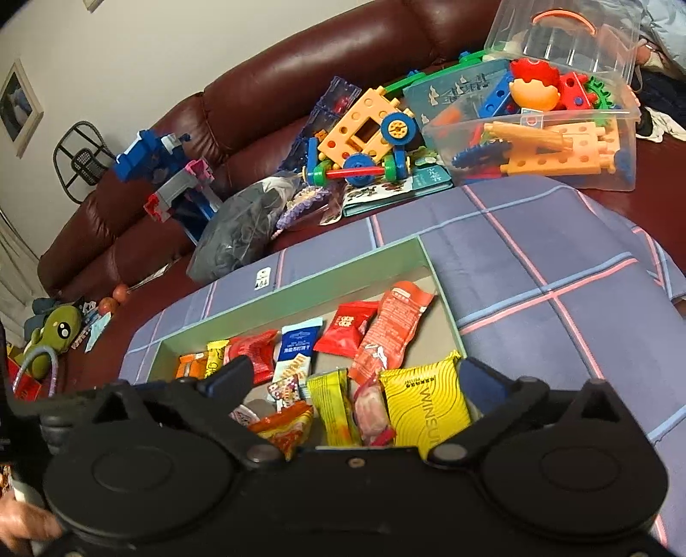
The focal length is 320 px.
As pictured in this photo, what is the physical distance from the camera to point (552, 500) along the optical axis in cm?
3.7

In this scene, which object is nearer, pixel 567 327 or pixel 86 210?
pixel 567 327

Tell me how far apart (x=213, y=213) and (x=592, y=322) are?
0.804 meters

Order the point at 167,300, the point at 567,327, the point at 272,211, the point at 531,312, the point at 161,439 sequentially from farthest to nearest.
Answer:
the point at 167,300 → the point at 272,211 → the point at 531,312 → the point at 567,327 → the point at 161,439

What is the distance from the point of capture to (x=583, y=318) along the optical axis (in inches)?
9.31

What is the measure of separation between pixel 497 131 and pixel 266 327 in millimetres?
469

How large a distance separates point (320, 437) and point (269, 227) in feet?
1.648

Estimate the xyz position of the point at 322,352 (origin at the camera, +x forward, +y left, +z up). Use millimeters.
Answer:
(335, 36, -74)

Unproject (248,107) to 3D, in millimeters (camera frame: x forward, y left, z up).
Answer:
(810, 320, 525)

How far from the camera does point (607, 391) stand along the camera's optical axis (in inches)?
2.57

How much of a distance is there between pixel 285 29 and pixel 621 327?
115.6cm

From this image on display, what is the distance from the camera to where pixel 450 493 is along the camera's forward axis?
4.5cm

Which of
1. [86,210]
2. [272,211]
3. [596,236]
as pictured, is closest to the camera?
[596,236]

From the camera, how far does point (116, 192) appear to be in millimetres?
1012

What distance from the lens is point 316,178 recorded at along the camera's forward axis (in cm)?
59.5

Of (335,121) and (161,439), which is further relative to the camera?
(335,121)

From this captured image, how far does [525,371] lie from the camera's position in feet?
0.754

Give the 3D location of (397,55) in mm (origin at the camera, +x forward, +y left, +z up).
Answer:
(697, -113, 617)

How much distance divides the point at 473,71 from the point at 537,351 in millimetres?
706

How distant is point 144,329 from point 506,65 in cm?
106.3

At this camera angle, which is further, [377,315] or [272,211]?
[272,211]

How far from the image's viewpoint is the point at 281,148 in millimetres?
837

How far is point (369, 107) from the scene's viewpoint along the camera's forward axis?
581mm
